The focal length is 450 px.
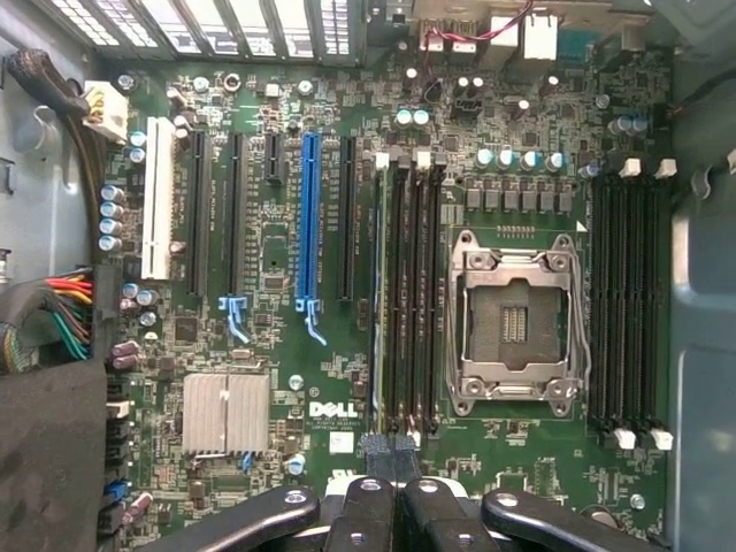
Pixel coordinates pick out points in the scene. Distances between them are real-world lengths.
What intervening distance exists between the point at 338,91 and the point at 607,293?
0.194 metres

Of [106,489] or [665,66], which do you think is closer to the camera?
[106,489]

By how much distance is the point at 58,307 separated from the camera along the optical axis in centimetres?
20.6

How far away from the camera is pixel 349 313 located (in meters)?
0.256

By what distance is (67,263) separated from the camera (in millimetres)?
234

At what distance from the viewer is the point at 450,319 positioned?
25.3cm

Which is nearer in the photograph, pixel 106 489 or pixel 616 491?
pixel 106 489

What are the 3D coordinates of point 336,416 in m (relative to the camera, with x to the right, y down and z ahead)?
(-0.017, 0.076, 0.255)

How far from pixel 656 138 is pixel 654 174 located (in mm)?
31

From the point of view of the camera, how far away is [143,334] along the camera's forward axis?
252 mm

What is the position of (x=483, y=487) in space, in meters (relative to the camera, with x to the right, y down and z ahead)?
(0.066, 0.117, 0.256)

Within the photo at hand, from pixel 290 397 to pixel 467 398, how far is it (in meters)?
0.099

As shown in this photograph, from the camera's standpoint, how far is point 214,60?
25.6 centimetres

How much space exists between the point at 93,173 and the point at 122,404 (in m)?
0.128

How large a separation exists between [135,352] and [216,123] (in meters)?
0.136

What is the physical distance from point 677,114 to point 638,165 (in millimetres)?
48

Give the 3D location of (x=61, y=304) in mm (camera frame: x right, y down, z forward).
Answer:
(-144, 11, 211)

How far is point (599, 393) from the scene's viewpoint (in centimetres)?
25.4

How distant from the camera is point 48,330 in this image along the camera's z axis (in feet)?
0.721

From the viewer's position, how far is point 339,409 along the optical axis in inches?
10.02
